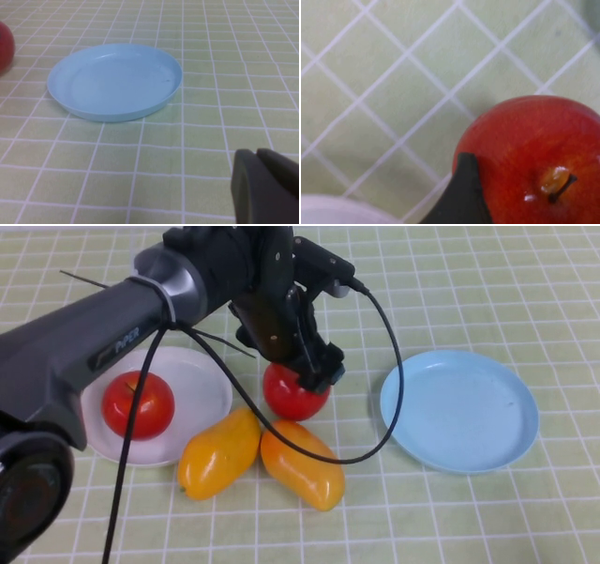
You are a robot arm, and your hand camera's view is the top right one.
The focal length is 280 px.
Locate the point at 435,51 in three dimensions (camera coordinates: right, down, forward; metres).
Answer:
(-0.010, -0.047, 0.205)

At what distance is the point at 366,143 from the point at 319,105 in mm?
46

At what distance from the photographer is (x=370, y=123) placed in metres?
0.211

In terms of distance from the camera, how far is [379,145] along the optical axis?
0.210 metres

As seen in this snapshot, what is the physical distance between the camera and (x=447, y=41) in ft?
0.668

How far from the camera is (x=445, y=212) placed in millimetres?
67

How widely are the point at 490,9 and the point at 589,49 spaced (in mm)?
73

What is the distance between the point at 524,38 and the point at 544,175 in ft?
0.401

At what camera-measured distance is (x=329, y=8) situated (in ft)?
0.695

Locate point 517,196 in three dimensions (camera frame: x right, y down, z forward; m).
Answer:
(0.025, 0.029, 0.102)

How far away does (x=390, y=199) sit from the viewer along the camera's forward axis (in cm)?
20.9

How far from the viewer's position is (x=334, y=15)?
21.1cm

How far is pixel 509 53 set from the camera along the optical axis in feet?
0.654

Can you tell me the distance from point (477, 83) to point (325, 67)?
114 mm

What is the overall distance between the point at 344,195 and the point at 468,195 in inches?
6.34

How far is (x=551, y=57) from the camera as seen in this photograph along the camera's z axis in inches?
7.70

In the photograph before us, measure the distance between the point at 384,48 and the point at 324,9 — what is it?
0.179ft

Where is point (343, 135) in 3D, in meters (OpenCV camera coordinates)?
(-0.079, 0.015, 0.212)
